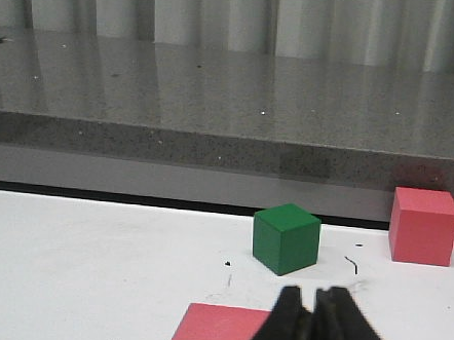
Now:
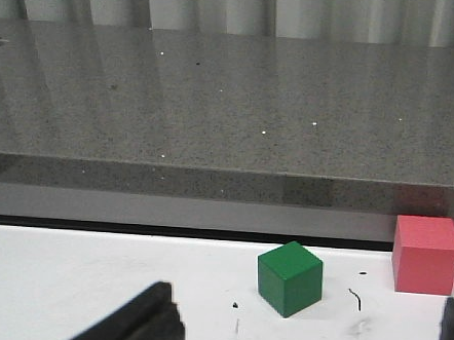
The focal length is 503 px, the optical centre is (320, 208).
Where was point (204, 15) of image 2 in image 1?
[207, 32]
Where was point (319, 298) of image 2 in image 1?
[315, 262]
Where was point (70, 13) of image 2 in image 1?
[75, 25]
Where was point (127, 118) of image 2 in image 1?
[127, 96]
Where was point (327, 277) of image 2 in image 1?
[322, 246]
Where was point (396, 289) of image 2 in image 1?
[393, 258]
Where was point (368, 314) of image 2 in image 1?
[364, 277]
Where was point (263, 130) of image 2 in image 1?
[262, 112]
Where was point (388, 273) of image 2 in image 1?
[385, 247]
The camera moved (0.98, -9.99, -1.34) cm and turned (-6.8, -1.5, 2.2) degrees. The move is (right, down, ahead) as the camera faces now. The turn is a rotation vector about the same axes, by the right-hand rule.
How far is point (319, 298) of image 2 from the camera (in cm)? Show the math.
Match in image 1: (315, 262)
Lens distortion: small
With the camera's turn undone = (315, 262) rotated by (6.8, 1.5, -2.2) degrees = (329, 202)
Disparity in y = 202 - 298 = -96 px
Pixels from centre = 202 - 208 = -6 px
Depth = (focal length * move down - pixels from centre * move ahead) / disparity = (503 * (-9.99) - (-6) * (-1.34)) / (-96) = (-5024.97 - 8.04) / (-96) = -5033.01 / (-96) = 52.4 cm
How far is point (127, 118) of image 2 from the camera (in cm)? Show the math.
Match in image 1: (127, 96)
Lens distortion: small
With the camera's turn undone = (127, 96) rotated by (6.8, 1.5, -2.2) degrees = (130, 40)
Disparity in y = 40 - 118 = -78 px
Pixels from centre = 40 - 208 = -168 px
Depth = (focal length * move down - pixels from centre * move ahead) / disparity = (503 * (-9.99) - (-168) * (-1.34)) / (-78) = (-5024.97 - 225.12) / (-78) = -5250.09 / (-78) = 67.3 cm
